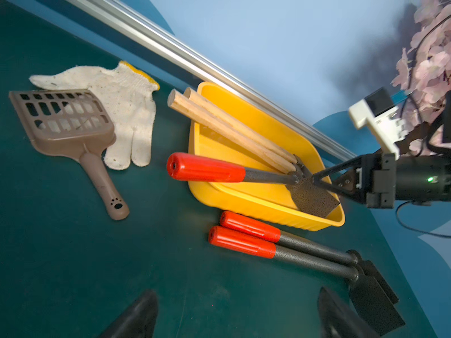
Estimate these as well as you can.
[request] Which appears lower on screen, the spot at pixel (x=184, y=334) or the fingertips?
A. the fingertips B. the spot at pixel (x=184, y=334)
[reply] B
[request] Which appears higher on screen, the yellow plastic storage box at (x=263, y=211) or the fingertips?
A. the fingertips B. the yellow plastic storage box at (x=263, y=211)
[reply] B
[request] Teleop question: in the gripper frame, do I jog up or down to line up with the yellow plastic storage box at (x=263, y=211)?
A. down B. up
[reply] A
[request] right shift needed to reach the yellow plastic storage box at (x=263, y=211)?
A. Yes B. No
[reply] A
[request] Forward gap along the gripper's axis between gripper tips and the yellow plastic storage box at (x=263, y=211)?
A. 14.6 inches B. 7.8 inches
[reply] B
